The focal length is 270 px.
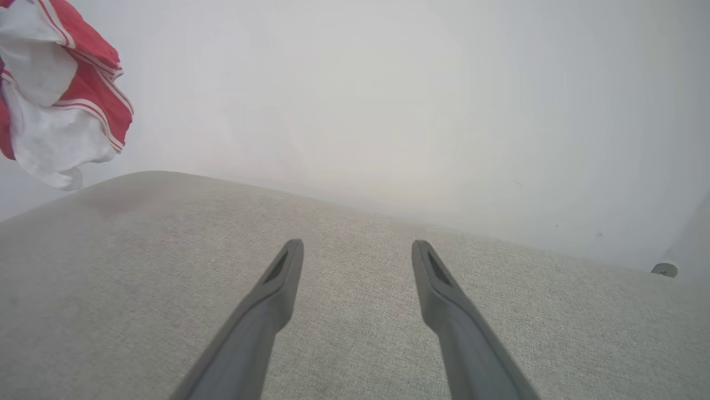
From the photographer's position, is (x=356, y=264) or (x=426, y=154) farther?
(x=426, y=154)

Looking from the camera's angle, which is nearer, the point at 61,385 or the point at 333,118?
the point at 61,385

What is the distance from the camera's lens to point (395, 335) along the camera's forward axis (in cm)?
21.6

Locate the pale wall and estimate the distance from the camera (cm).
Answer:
(360, 111), 49.8 cm

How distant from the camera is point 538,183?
0.45 m

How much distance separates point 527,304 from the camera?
0.818 ft

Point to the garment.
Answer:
(61, 100)

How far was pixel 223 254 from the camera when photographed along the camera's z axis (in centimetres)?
30.1

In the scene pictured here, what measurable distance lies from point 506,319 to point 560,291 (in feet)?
0.27

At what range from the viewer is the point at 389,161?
1.716ft

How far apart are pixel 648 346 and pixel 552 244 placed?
292 mm

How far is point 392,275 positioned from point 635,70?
16.30 inches

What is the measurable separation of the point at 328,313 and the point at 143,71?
0.75 meters

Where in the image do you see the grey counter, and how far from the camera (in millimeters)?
[333,334], 216 millimeters

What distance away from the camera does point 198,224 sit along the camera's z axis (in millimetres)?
358

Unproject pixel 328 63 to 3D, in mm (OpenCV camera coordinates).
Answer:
(-44, -237, 477)

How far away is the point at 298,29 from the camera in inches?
18.35

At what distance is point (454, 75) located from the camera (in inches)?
16.58

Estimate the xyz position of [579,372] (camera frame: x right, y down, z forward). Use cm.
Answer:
(16.5, 12.5, 19.3)

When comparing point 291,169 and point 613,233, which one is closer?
point 613,233
